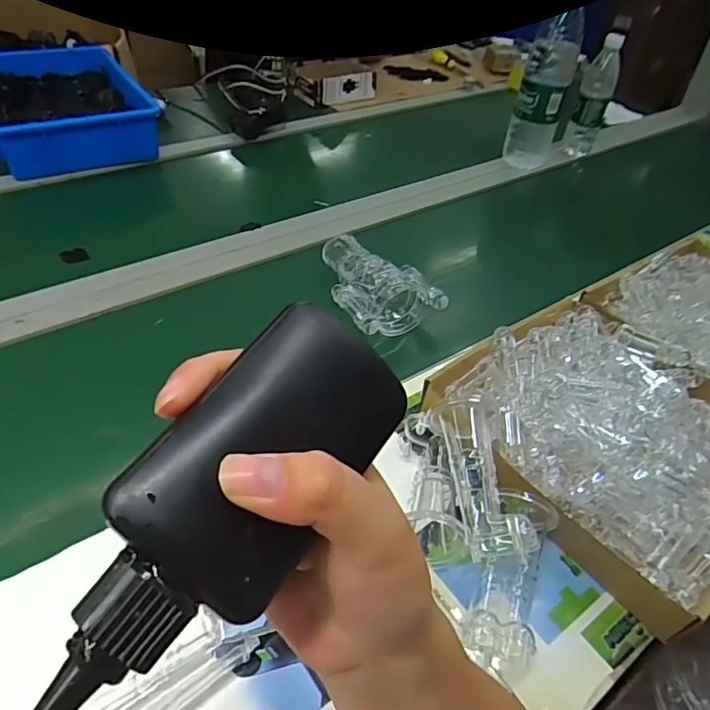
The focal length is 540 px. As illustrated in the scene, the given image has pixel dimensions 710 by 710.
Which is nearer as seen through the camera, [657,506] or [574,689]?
[574,689]

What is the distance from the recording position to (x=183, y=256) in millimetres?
802

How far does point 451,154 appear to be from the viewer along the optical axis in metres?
1.652

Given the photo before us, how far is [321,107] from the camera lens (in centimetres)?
128.7

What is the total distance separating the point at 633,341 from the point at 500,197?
0.557m

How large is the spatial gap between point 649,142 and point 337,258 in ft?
3.214

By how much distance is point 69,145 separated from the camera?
0.906 metres

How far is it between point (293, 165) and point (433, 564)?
4.490ft

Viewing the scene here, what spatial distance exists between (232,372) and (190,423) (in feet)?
0.066

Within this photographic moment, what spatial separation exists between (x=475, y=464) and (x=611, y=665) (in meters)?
0.189

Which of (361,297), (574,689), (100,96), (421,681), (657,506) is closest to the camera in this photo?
(421,681)

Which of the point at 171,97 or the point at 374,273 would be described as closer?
the point at 374,273

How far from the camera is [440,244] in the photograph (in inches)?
44.04

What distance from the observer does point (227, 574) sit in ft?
0.490

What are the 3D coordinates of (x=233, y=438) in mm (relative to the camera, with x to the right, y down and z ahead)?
(-35, 24, 157)

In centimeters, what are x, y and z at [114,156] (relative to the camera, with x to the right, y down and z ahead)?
(-42.6, -35.2, 96.4)

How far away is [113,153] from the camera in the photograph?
0.961 metres

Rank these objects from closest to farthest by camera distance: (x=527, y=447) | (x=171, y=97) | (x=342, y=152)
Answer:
(x=527, y=447) → (x=171, y=97) → (x=342, y=152)

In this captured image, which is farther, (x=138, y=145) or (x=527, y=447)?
(x=138, y=145)

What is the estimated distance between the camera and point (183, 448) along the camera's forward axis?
151 millimetres

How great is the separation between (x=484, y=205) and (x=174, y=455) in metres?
1.087

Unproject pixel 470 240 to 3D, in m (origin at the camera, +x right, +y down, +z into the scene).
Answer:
(0.233, -0.231, 1.094)

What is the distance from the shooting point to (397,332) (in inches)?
27.89
